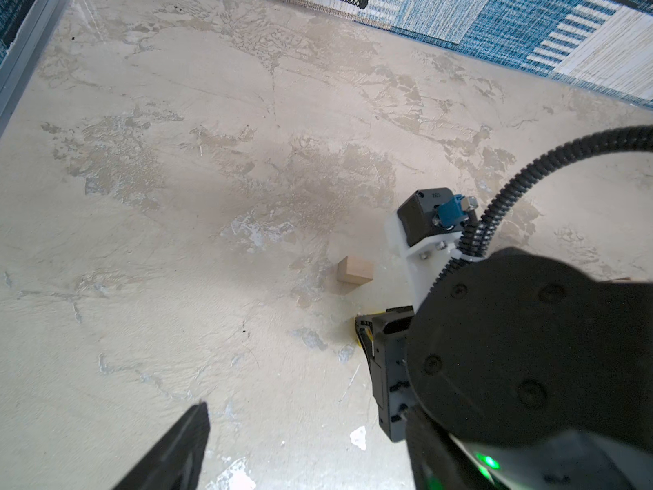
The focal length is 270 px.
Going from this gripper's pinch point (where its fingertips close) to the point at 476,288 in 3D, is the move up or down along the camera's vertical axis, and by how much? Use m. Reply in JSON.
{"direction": "up", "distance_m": 0.034}

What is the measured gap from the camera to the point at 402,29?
1.567 feet

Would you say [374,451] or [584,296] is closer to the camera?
[584,296]

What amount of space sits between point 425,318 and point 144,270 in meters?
0.255

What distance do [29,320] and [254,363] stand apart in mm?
191

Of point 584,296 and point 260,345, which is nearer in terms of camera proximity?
point 584,296

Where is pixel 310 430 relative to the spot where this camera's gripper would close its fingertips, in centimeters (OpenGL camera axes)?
(-0.8, -11.0, -16.0)

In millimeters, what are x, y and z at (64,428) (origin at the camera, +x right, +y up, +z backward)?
(-205, -134, -205)

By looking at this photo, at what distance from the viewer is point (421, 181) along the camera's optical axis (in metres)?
0.376

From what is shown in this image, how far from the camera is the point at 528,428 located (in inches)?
2.70

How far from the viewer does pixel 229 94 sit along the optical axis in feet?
1.089

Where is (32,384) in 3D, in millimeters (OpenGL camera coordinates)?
(-235, -104, -206)

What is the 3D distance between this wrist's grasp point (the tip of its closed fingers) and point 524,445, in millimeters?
60

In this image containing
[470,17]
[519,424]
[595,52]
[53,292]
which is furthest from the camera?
[595,52]

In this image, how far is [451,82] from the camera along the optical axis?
45.5 cm

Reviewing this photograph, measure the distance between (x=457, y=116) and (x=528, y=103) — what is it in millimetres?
163

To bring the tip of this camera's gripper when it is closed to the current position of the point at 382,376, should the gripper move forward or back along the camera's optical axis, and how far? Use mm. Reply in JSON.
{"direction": "forward", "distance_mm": 87}

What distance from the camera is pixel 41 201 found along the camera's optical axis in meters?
0.242

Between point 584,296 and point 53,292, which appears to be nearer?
point 584,296

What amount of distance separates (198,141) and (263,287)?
0.568 ft

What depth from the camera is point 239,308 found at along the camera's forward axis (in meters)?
0.266

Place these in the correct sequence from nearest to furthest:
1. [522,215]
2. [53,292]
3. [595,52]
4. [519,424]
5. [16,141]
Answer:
[519,424]
[53,292]
[16,141]
[522,215]
[595,52]

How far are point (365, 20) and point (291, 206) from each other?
14.39 inches

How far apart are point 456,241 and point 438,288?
0.261ft

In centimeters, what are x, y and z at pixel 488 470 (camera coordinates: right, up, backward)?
(4.0, -5.2, -7.3)

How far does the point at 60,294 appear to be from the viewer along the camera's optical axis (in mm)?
227

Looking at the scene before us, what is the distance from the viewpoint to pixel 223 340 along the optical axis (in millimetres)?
254
